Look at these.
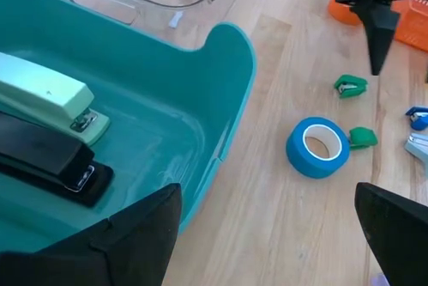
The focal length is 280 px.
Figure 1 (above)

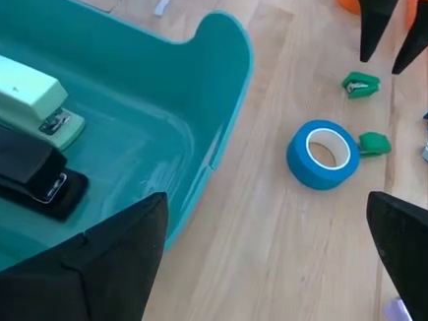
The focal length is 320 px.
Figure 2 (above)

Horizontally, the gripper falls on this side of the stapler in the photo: right
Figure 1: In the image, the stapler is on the right.
